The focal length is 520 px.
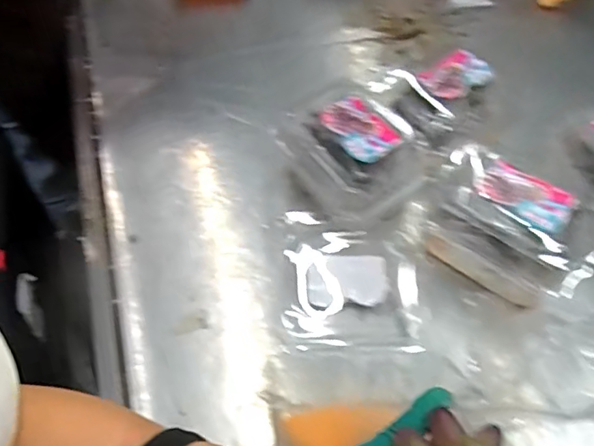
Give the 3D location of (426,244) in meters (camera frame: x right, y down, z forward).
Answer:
(0.160, 0.026, 0.651)

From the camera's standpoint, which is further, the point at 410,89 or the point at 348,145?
the point at 410,89

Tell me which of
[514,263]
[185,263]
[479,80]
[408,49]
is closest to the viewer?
[514,263]

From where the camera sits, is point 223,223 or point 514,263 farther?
point 223,223

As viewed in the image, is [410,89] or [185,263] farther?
[410,89]

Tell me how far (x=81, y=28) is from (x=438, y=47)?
2.040 feet

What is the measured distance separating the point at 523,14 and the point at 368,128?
489mm

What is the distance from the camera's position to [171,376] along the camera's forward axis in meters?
0.564

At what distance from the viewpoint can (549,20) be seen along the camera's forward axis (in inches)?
36.14

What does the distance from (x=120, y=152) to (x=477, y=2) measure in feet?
2.264

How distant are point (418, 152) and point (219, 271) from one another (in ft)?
0.914

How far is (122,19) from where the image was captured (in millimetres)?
893

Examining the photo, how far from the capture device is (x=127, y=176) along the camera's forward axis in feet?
2.373

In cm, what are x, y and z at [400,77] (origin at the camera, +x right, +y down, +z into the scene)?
(14.0, -19.8, 71.6)

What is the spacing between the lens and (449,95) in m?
0.674

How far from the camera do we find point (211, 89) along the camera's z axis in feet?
2.755

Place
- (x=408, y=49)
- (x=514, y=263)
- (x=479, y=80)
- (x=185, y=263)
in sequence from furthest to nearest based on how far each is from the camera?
(x=408, y=49) → (x=479, y=80) → (x=185, y=263) → (x=514, y=263)

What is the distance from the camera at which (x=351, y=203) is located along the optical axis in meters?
0.607

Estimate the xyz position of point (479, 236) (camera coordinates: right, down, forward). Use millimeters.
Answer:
(200, 15, 583)

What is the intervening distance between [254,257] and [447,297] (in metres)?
0.235

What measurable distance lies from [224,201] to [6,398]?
42.6 centimetres

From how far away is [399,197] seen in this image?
618 millimetres

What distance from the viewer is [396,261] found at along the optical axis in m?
0.611
